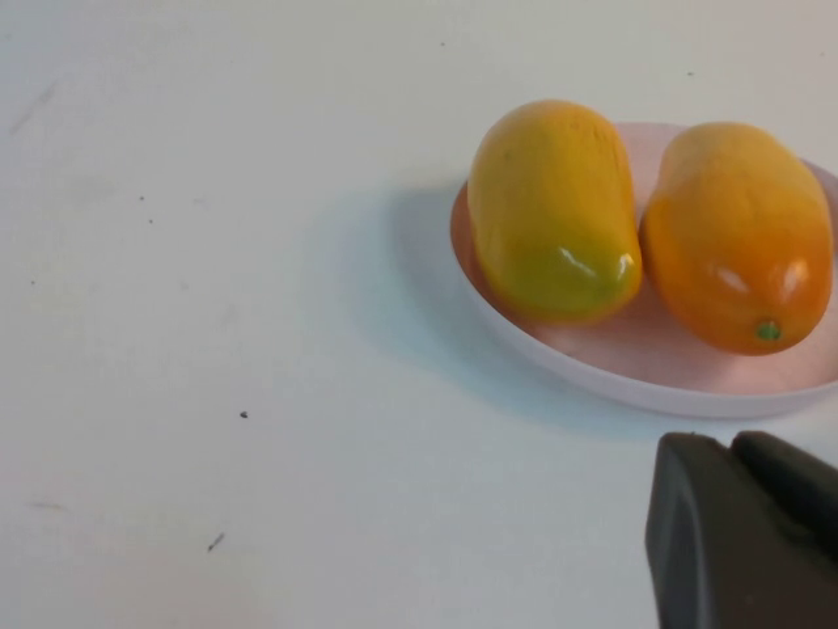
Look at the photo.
Which direction on screen, down or up, brings the mango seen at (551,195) to the pink plate seen at (635,359)? down
Is the 2.5 centimeters opening of the gripper wide enough for the mango? Reply YES or NO. NO
